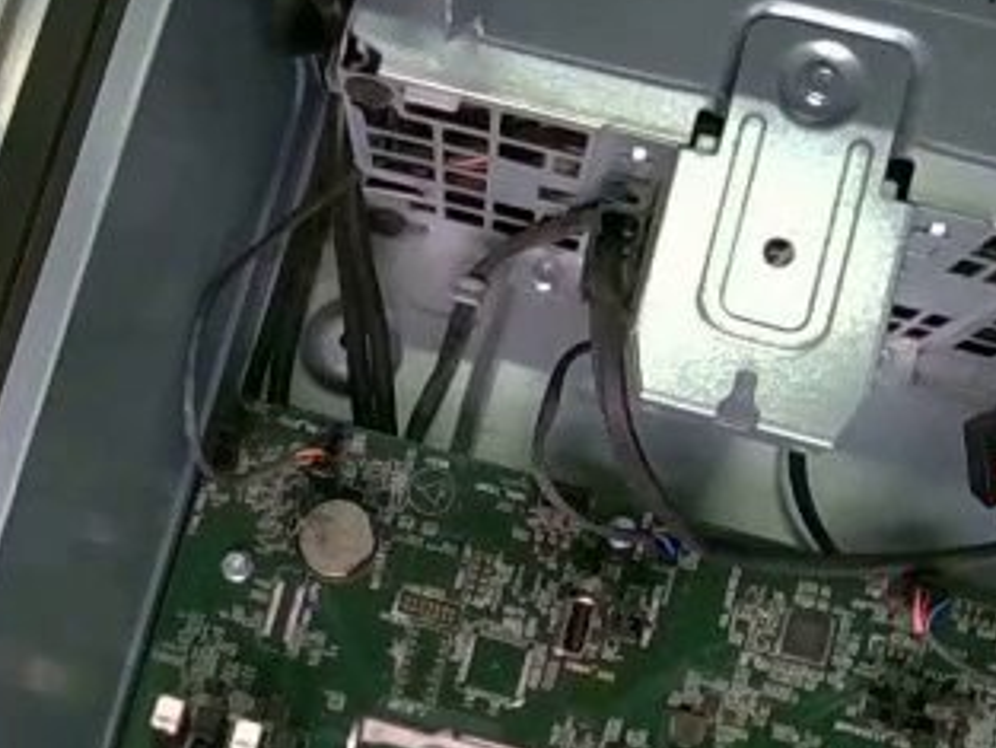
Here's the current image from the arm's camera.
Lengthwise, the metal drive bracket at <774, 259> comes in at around eighty-four millimetres.
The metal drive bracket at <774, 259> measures forty-seven millimetres across.
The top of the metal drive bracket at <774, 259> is one hundred eighteen millimetres above the table.
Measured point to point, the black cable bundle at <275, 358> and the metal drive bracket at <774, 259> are one hundred forty-eight millimetres apart.
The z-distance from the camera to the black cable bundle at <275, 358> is three hundred fifty-two millimetres.
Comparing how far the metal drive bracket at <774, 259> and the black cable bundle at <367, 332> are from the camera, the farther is the black cable bundle.
